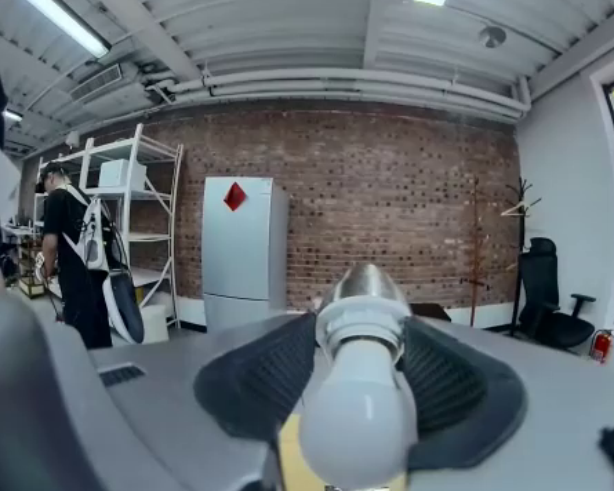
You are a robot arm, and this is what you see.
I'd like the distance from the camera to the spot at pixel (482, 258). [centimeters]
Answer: Around 173.1cm.
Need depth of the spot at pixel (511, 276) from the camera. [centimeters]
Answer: Around 168.0cm.
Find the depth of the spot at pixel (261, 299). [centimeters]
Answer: Around 152.3cm.
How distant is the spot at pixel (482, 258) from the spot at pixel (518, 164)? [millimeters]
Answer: Around 1275mm.
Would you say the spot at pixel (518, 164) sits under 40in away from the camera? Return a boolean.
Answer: False
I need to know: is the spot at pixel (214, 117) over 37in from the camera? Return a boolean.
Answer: True
